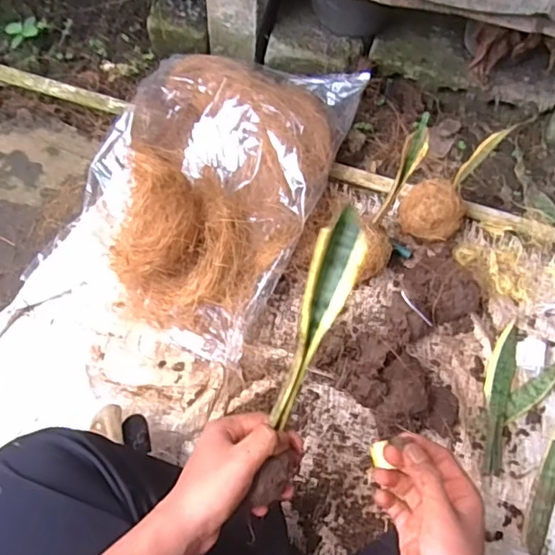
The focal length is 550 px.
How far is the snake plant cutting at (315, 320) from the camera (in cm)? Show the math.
Edges: (354, 207), (254, 512)
Actual span ≈ 25.5 cm
Span in the image = √((354 - 254)² + (512 - 207)²) = 321 px
Distance from the camera = focal length · actual span / span in the image = 550 · 25.5 / 321 = 43.7 cm
